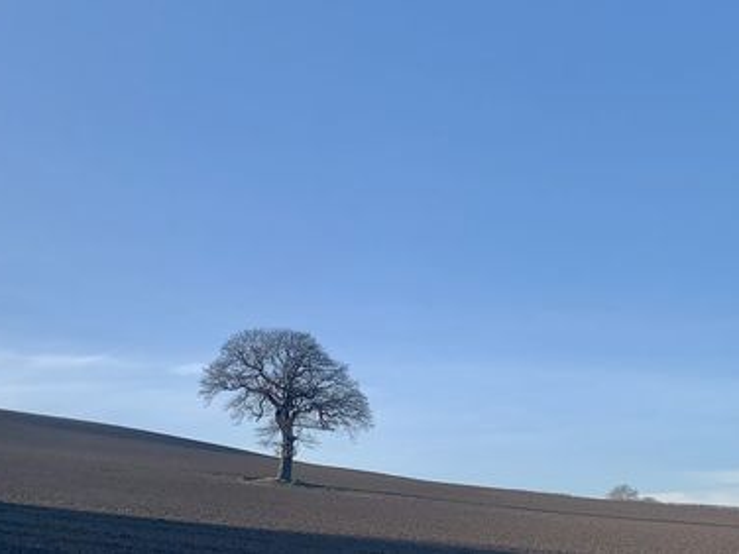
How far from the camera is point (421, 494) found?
76.9 meters

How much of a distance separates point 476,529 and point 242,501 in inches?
405

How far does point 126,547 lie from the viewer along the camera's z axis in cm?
2803

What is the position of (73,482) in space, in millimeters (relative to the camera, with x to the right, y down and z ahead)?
(-12922, 8993, 52048)

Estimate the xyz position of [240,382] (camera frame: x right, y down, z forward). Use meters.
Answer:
(-7.17, 5.87, 66.92)

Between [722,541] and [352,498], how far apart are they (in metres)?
19.3

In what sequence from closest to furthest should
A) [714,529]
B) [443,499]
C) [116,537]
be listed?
[116,537] < [714,529] < [443,499]

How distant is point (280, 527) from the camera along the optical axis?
38954 mm

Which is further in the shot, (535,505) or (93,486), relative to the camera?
(535,505)

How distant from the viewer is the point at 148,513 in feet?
128

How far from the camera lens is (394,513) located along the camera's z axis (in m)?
52.7

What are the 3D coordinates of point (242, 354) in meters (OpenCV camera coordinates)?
(-7.11, 4.36, 67.36)

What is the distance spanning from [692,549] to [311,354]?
28.1 m

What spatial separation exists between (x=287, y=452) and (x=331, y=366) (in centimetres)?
558

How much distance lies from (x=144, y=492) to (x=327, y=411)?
17.5m

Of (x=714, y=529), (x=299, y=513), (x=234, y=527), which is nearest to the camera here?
(x=234, y=527)

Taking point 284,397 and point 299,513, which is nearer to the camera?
point 299,513

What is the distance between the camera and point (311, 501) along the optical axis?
55508 mm

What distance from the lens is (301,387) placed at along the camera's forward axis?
6677 centimetres

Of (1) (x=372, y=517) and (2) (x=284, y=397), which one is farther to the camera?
(2) (x=284, y=397)

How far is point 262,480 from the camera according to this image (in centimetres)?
7061

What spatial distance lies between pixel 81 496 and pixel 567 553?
17771 millimetres

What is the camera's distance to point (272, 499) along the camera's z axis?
54699 millimetres
